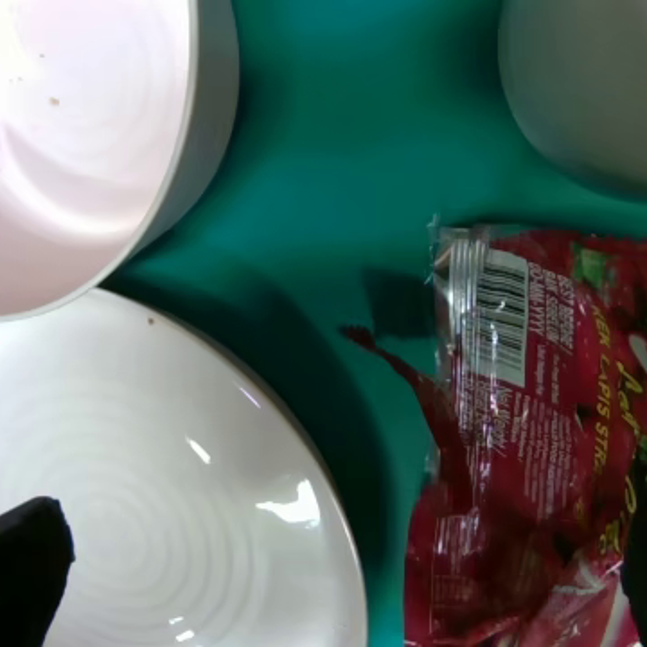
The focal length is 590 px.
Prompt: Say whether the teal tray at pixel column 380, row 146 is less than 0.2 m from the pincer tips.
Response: Yes

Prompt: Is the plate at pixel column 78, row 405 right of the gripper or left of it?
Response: left

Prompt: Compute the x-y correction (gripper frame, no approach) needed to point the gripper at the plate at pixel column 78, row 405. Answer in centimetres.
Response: left by 8.6; down by 3.3

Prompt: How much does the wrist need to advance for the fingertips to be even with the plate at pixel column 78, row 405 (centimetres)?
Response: 8.5

